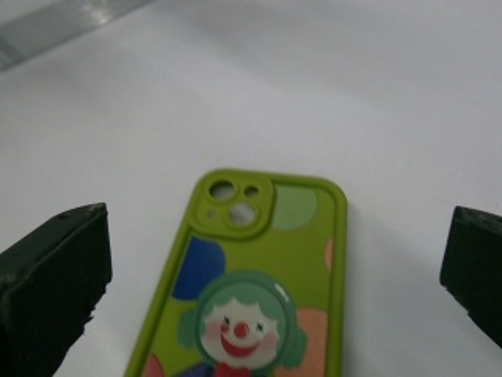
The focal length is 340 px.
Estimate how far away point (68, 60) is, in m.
0.293
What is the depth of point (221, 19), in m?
0.310
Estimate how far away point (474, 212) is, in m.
0.082
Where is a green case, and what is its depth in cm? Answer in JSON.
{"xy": [254, 283], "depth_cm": 13.8}
